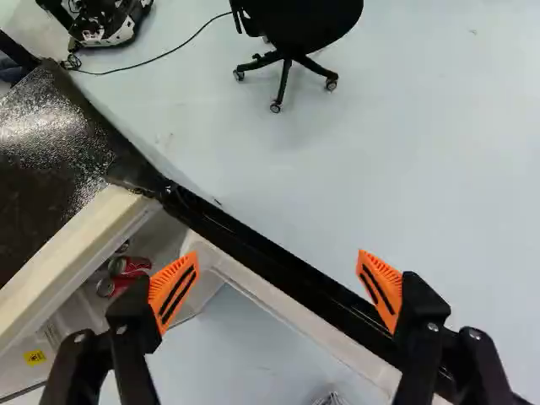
In three-dimensional space, how far apart are the spot at (85, 323) and the spot at (493, 119)? No need to be exact.
Approx. 2013 mm.
Tell me how far into the scene the spot at (435, 81) sits, measured from the camera. No need to be exact.
Approx. 1240 mm.
Estimate the distance from the camera to the spot at (85, 323). No need to be exact.
Approx. 477 mm.
Estimate depth: the spot at (467, 175). No need to be exact.
Approx. 1052 mm.
what depth is the spot at (493, 119) at
No need to be exact.
Approx. 1136 mm.
